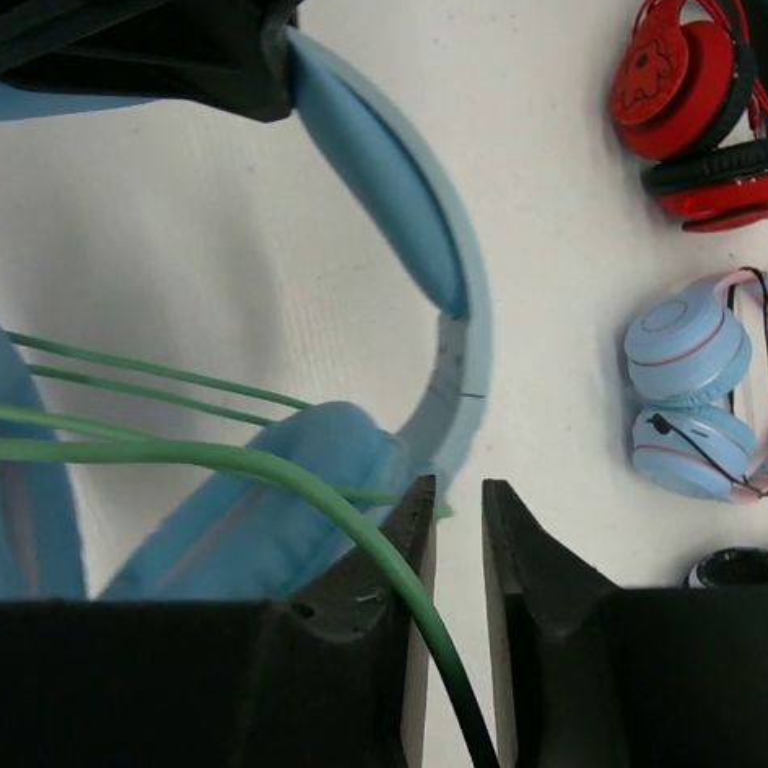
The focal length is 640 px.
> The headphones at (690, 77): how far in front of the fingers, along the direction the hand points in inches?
About 12.0 inches, forward only.
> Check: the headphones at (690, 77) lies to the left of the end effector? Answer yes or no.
No.
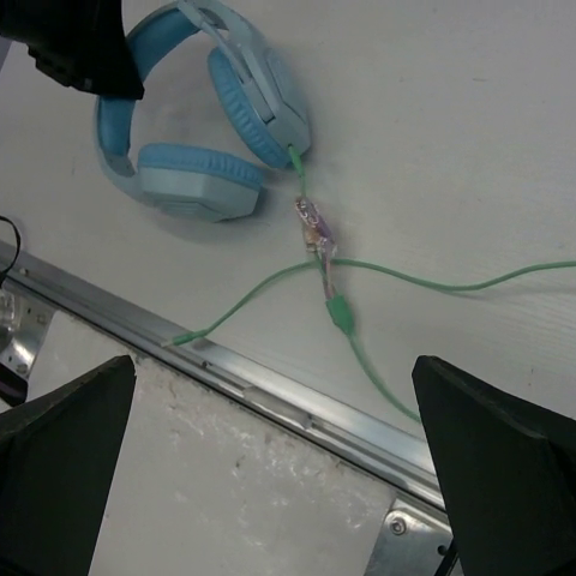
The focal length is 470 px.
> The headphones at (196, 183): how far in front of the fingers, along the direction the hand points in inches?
About 8.9 inches, forward only.
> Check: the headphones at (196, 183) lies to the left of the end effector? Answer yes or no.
Yes.
